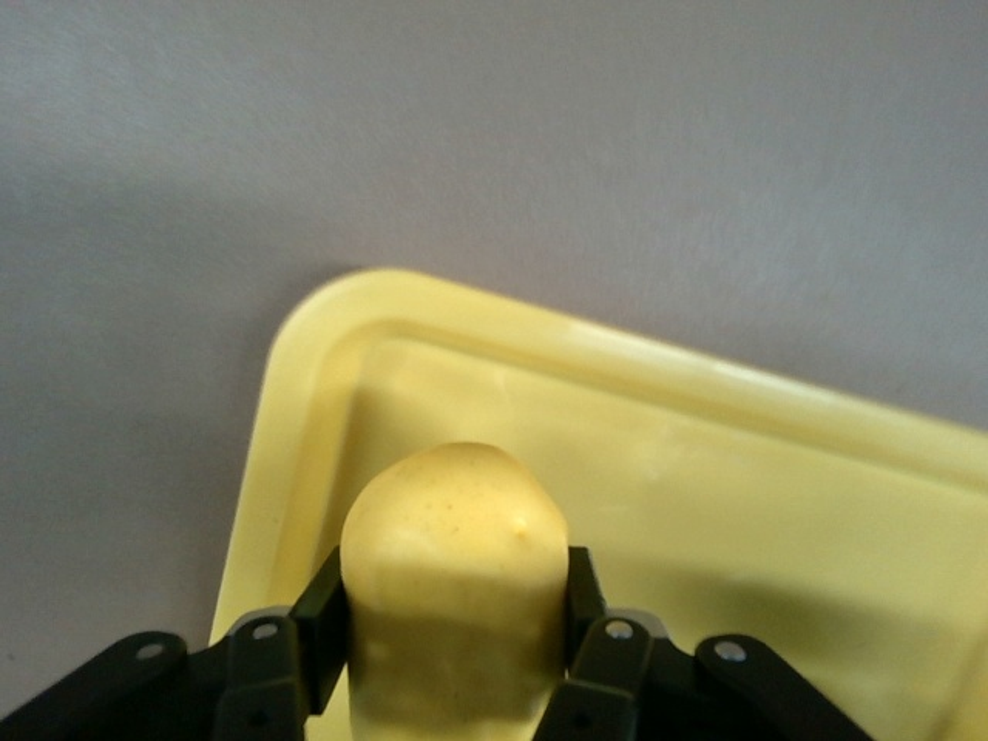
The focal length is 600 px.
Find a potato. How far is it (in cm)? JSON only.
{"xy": [454, 559], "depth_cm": 13.0}
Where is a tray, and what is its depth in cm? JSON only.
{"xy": [743, 500], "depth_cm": 22.3}
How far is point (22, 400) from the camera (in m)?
0.199
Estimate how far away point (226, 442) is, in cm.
20.6
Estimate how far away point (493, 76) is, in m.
0.192
